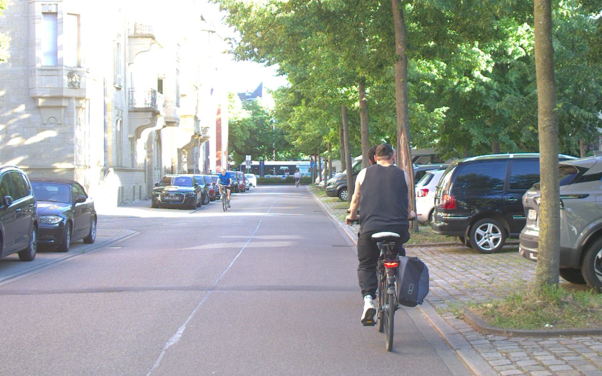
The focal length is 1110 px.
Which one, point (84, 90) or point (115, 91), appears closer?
point (84, 90)

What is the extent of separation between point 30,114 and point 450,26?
22490mm

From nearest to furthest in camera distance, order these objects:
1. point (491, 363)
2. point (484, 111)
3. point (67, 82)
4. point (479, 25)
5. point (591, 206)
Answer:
point (491, 363), point (591, 206), point (479, 25), point (67, 82), point (484, 111)

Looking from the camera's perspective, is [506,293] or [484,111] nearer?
[506,293]

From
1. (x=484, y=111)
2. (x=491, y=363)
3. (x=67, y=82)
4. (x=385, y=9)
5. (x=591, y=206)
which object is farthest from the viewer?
(x=484, y=111)

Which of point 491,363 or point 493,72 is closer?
point 491,363

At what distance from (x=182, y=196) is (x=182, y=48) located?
17.8 m

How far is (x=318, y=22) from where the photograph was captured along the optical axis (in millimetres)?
21888

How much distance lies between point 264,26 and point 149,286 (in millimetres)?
8272

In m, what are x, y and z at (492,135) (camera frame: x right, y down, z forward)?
(7.38, -2.00, 42.67)

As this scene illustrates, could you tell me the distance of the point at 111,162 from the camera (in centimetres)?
4692

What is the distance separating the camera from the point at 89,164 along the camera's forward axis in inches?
1643

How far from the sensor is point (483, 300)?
1238cm

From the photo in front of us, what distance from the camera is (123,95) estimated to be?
48602mm

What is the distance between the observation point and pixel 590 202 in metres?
12.3

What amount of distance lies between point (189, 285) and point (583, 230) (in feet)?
16.6

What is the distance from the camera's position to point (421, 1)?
74.2ft

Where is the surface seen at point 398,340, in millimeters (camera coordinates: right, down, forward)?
(810, 1258, 9167)

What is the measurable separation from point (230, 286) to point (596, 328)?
5.78m

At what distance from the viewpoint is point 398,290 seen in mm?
8754

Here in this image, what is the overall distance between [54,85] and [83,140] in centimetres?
224

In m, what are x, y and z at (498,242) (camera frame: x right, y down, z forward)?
(3.48, 0.97, 19.50)

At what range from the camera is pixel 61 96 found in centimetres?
4099
